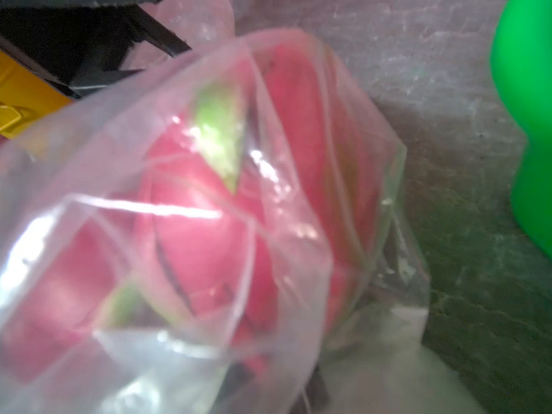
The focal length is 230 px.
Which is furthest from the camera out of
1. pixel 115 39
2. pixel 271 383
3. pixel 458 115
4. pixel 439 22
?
pixel 439 22

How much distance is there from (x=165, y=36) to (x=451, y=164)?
194 millimetres

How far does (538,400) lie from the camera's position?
101mm

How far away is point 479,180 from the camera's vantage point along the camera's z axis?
0.14m

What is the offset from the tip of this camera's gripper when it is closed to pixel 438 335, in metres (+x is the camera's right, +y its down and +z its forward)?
(0.083, 0.013, 0.024)

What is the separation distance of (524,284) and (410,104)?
0.13 m

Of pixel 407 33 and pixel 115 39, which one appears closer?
pixel 115 39

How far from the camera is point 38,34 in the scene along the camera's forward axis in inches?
4.39

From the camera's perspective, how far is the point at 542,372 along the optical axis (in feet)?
0.34

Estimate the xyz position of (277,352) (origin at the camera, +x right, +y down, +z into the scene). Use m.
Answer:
(0.001, 0.047, 0.082)

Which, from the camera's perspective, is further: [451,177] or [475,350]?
[451,177]

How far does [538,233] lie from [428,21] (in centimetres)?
20.8

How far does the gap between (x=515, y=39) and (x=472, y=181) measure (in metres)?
0.10

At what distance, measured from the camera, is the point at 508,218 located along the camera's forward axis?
0.13 meters

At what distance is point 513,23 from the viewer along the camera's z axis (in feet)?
0.23

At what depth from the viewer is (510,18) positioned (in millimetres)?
72

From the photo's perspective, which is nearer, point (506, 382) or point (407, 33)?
point (506, 382)

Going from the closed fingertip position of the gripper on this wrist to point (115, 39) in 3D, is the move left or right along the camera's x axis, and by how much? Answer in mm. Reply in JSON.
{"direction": "left", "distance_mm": 96}

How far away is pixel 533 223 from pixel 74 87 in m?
0.25

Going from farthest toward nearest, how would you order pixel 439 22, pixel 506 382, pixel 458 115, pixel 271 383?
1. pixel 439 22
2. pixel 458 115
3. pixel 506 382
4. pixel 271 383

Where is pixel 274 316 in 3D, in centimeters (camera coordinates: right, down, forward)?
(-0.1, 3.6, 8.3)

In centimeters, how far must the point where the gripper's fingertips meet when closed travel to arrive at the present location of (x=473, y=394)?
9.6

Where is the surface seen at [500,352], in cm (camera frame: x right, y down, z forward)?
(10.6, 6.4, 11.1)

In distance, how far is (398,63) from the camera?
208mm

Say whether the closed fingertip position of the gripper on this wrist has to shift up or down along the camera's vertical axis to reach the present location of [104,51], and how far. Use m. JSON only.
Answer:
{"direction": "up", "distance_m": 0.134}

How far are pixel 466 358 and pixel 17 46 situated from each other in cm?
25.2

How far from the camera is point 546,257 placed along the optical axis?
119 millimetres
